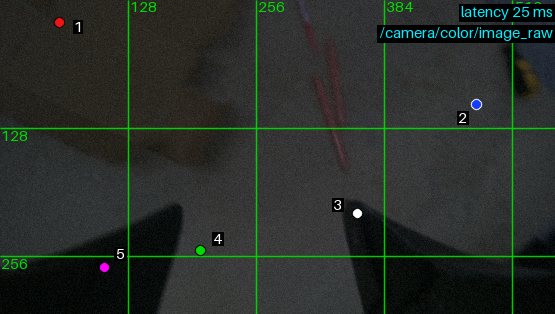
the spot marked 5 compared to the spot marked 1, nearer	spot marked 5
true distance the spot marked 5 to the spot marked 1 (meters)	0.403
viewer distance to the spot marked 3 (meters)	0.125
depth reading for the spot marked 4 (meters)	0.321
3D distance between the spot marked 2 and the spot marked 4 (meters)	0.474
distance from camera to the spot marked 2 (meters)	0.455
